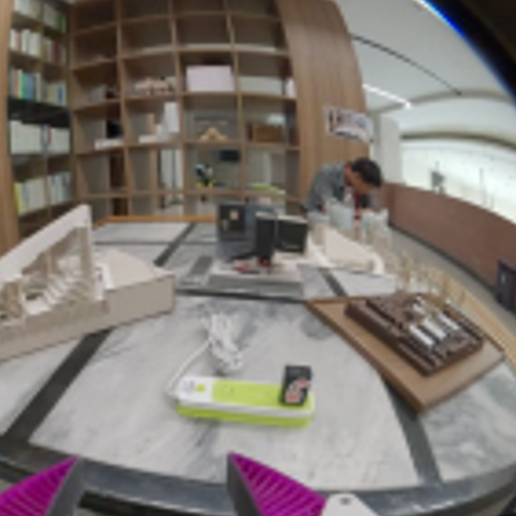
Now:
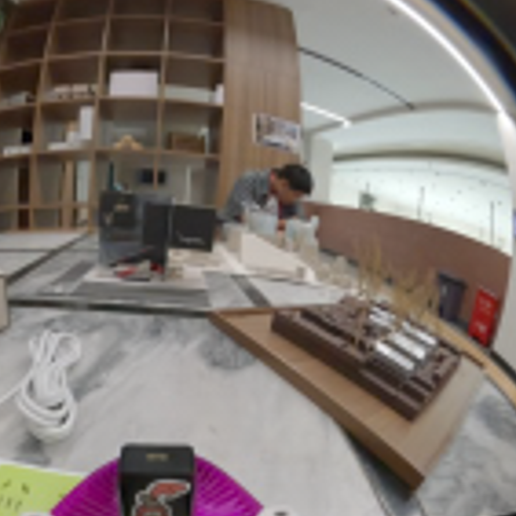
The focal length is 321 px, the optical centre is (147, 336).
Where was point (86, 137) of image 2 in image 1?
[173, 130]
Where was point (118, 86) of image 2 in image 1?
[197, 82]
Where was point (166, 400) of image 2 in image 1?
[285, 354]
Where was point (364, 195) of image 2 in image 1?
[434, 174]
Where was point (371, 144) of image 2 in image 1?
[432, 126]
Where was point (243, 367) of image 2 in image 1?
[326, 338]
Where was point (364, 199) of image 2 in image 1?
[434, 178]
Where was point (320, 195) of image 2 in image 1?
[393, 176]
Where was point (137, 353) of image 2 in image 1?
[264, 327]
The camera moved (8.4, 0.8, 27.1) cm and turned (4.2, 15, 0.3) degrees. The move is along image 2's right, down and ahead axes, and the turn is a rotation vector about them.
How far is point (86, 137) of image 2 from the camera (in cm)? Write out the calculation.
Same point in image 1: (173, 130)
Lens distortion: too large to triangulate
Depth by eye ≈ 231.1 cm
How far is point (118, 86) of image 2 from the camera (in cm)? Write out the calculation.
Same point in image 1: (197, 82)
Lens distortion: too large to triangulate
Depth by eye ≈ 220.8 cm
